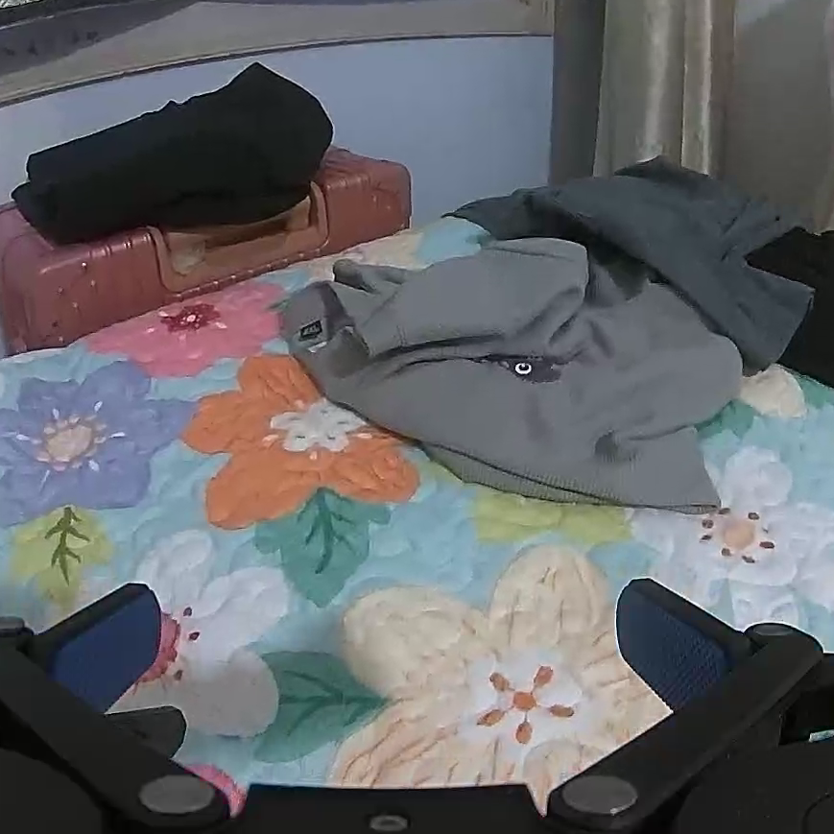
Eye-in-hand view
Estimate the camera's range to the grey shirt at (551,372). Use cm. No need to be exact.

44 cm

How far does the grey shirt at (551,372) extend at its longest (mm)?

319 mm

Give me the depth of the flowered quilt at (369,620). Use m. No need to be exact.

0.32 m

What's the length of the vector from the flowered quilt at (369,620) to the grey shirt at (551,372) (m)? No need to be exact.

0.21 m

